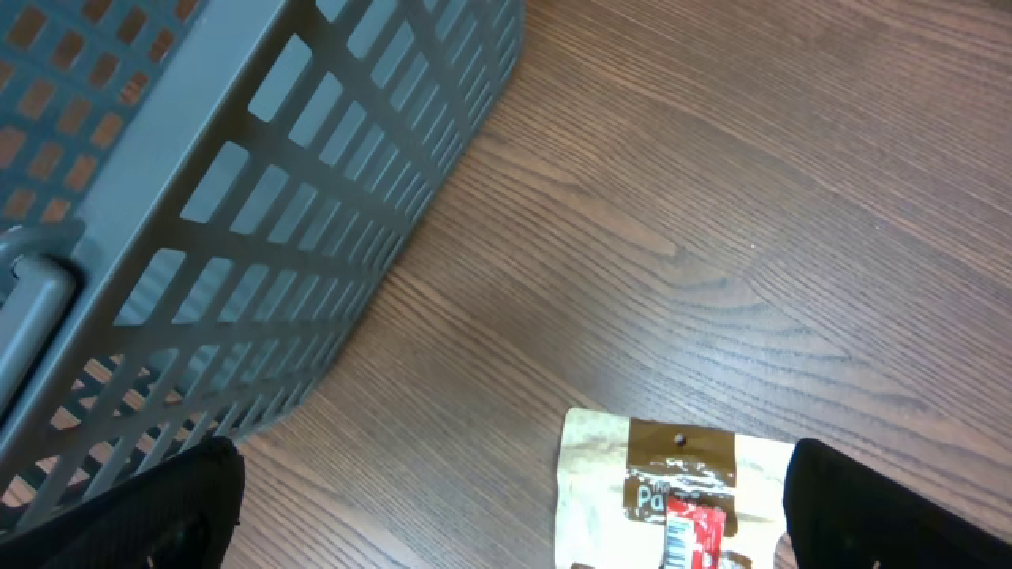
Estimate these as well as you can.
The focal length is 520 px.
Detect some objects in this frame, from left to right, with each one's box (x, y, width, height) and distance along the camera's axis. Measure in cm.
gray plastic basket: [0, 0, 523, 537], 15.0 cm
white and brown packet: [555, 409, 239, 160], 33.4 cm

